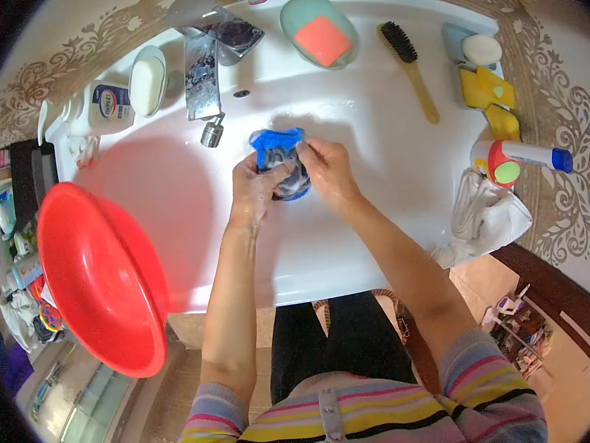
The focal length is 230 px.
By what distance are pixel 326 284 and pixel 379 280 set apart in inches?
3.81

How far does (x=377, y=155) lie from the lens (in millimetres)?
414

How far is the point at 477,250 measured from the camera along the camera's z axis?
0.307 meters

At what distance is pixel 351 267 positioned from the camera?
0.391 meters

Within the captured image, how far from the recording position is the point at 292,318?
0.679 metres

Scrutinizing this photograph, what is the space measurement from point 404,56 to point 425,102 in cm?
8.5

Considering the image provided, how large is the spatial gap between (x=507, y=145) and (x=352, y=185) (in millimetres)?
273

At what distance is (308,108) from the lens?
41.7 cm

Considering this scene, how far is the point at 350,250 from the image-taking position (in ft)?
1.339

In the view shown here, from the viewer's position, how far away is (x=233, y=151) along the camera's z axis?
1.481 ft

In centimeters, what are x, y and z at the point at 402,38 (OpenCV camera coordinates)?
(15.8, -28.3, 23.3)

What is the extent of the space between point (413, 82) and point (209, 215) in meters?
0.489

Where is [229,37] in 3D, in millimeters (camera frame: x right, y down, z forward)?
(-58, -151, 137)

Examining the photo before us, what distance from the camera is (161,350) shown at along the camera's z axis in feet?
0.857

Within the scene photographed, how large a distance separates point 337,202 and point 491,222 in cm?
24.3

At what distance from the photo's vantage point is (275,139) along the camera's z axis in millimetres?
327

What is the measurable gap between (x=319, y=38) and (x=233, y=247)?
293mm

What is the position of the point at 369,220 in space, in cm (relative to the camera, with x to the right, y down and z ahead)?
(10.2, -0.2, 30.2)
